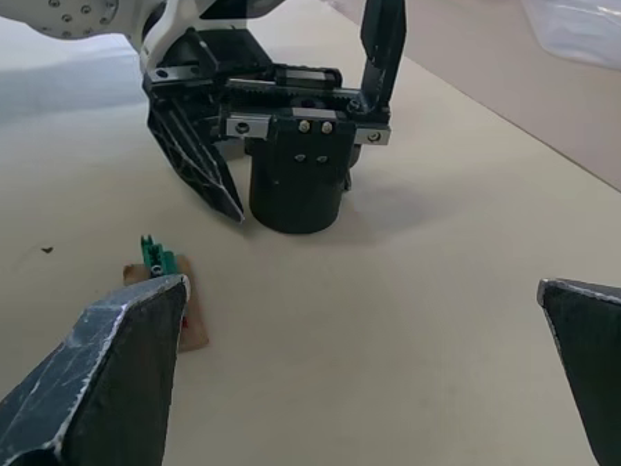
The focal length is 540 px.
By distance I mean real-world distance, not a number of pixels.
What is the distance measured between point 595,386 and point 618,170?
0.33 m

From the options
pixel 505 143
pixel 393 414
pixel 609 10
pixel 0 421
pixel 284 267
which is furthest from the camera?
pixel 609 10

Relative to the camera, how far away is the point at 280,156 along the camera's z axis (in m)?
0.24

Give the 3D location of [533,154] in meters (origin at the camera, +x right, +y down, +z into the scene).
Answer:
(0.154, -0.054, 0.368)

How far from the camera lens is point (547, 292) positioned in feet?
0.33

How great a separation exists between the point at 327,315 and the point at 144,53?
0.602 ft

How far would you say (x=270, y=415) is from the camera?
0.20 metres

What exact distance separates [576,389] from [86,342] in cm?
7.8

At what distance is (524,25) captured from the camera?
0.57 metres

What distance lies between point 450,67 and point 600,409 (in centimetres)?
42.4

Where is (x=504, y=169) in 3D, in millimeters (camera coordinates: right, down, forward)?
(126, -41, 347)

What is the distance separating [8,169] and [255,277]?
0.14 meters

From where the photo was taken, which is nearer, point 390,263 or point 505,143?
point 390,263

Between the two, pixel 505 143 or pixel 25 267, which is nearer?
pixel 25 267

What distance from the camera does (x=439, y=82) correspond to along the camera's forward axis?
1.429ft

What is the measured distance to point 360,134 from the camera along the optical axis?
0.24 meters

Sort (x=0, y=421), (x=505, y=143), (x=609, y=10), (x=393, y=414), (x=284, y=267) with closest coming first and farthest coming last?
(x=0, y=421), (x=393, y=414), (x=284, y=267), (x=505, y=143), (x=609, y=10)

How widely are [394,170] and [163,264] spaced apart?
0.515 ft

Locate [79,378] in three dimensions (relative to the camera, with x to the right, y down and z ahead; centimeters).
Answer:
(-2.7, 1.7, 6.6)

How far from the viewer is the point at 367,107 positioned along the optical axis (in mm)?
238

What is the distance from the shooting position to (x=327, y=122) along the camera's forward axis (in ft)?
0.76

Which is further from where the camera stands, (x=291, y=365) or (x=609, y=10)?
(x=609, y=10)

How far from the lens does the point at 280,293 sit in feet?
0.80
